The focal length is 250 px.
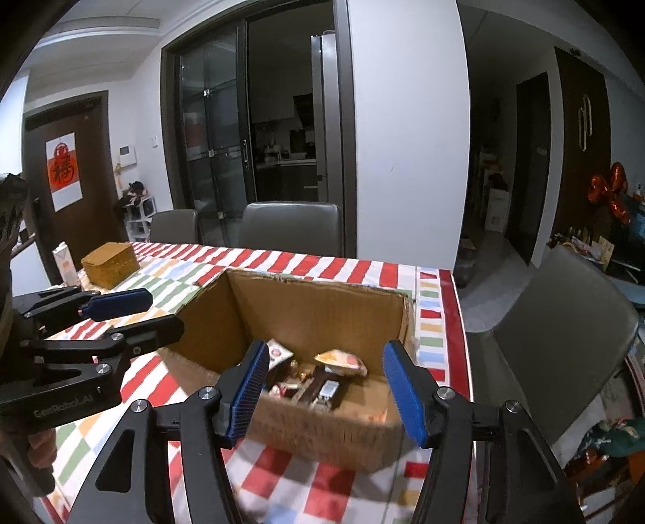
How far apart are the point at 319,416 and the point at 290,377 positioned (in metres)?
0.20

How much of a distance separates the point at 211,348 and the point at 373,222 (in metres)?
1.22

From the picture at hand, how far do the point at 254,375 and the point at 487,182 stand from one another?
3.77 metres

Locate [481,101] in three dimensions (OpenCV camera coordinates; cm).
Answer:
(234.2, -265.9, 248.1)

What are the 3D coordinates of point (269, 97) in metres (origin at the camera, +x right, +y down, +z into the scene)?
(-0.864, -2.740, 2.993)

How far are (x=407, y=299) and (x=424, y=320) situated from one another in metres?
0.22

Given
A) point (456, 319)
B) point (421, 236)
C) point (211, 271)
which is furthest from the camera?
point (421, 236)

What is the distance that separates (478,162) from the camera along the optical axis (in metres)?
2.93

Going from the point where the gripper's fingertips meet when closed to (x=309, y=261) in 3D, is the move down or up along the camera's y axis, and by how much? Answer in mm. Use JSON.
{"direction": "up", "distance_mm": 79}

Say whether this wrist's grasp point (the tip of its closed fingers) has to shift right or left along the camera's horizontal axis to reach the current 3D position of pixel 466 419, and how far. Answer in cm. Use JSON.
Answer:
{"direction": "right", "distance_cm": 4.4}

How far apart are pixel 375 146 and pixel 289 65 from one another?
296.7 cm

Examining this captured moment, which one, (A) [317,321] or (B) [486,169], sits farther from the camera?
(B) [486,169]

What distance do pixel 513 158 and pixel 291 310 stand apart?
353.5 centimetres

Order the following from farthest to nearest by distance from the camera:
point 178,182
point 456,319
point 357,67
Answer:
point 178,182 > point 357,67 > point 456,319

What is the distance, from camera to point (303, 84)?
276.4 cm

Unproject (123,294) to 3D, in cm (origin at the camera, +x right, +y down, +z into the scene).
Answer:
(-14.8, 1.2, 13.7)

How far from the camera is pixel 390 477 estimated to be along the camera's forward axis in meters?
0.20

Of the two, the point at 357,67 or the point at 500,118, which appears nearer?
the point at 357,67

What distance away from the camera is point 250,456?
0.754 ft

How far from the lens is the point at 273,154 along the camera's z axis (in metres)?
3.57

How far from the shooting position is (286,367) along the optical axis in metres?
0.34

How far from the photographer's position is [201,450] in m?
0.05

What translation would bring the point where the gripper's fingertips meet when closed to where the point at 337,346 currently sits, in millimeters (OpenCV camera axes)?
(14, 51, 183)

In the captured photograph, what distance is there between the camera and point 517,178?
228.5 centimetres

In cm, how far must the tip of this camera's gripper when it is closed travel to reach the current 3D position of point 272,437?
15.4

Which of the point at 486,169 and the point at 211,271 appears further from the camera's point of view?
the point at 486,169

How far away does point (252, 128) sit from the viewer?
1.42m
